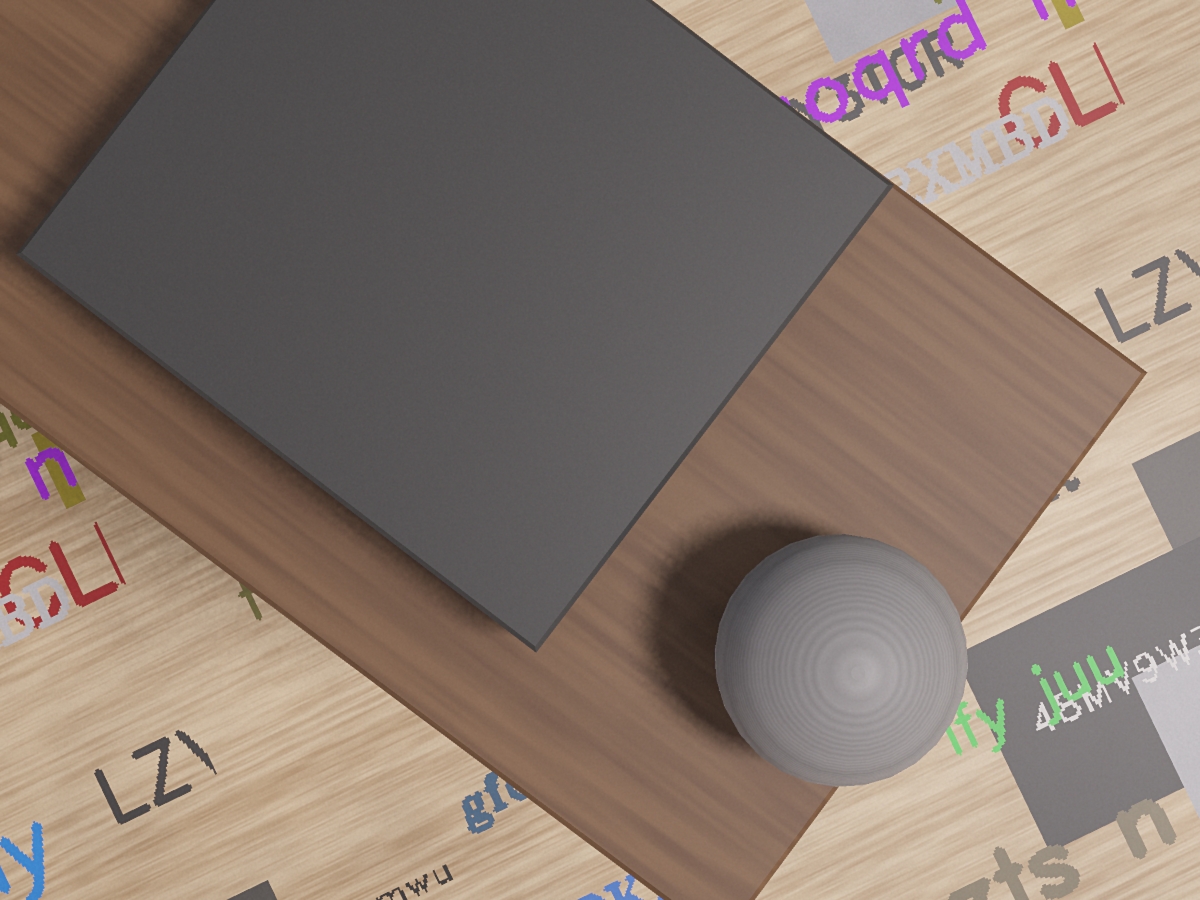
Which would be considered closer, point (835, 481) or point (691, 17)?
point (835, 481)

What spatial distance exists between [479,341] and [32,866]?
1.361ft

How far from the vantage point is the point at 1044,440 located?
31.6 centimetres

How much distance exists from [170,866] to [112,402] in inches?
14.00

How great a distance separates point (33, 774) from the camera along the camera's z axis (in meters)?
0.632

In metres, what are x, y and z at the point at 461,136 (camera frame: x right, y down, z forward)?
(-0.022, -0.049, 0.291)

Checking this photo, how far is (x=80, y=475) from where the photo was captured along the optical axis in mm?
633

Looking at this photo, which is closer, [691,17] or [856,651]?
[856,651]

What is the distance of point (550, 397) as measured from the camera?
0.290 m

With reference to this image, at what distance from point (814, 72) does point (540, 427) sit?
37.6 centimetres

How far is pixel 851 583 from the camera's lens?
28.1cm

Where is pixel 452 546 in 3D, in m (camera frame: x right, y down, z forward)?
(-0.023, 0.015, 0.290)

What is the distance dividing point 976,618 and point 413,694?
35.6 cm

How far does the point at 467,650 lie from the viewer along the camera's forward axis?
0.316m

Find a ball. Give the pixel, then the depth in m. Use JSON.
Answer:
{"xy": [841, 660], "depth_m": 0.276}

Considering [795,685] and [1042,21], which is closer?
[795,685]

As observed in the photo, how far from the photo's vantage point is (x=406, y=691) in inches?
12.42

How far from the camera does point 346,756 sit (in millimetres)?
633
